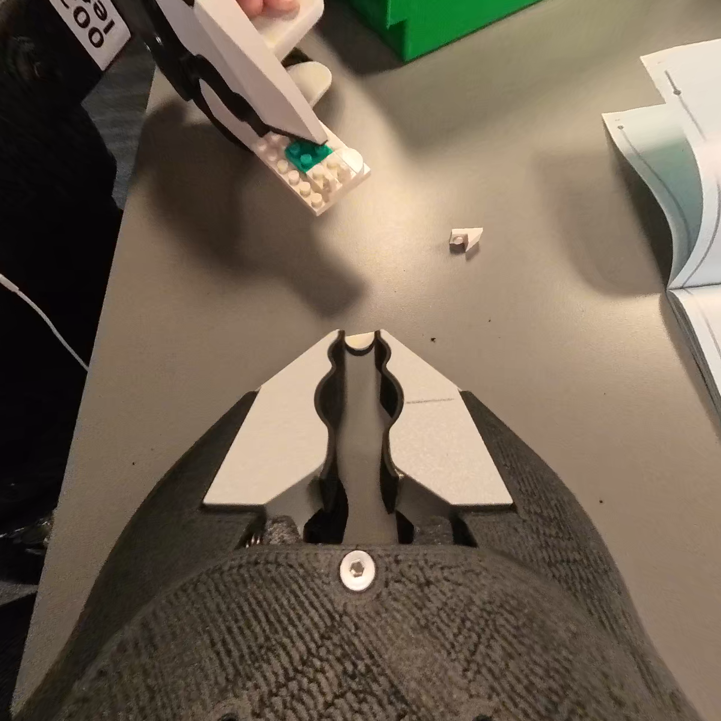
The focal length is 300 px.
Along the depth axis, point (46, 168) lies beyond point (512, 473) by 5 in.
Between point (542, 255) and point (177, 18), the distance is 8 in.
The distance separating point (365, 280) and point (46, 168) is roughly 9 in.
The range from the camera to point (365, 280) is 7 in.
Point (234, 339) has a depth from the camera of 6 in.
